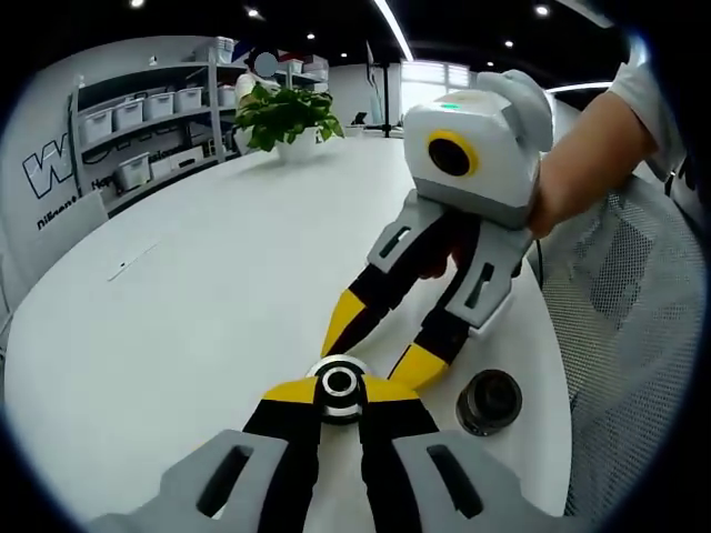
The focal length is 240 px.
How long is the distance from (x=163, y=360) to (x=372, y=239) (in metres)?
0.263

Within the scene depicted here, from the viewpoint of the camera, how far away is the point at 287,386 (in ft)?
0.299

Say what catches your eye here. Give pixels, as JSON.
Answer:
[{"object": "wall", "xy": [44, 167]}]

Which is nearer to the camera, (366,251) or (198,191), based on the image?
(366,251)

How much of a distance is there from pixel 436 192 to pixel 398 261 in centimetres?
4.8

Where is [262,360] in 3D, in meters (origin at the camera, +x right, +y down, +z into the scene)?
(-0.063, 0.065, 0.153)

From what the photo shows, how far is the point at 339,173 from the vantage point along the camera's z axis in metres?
0.575

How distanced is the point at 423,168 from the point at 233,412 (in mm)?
183

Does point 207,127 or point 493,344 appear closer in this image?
point 493,344

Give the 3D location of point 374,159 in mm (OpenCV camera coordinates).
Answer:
(88, -387, 752)

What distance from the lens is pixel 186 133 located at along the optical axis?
73.69 inches

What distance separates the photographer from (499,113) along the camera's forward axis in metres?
0.062

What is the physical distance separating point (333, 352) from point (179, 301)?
17.8 cm

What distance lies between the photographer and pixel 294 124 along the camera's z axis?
618 millimetres

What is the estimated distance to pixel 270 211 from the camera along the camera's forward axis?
37.6 centimetres

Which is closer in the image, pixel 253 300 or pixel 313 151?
pixel 253 300

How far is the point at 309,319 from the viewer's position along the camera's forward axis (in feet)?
0.607

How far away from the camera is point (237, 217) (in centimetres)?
36.9
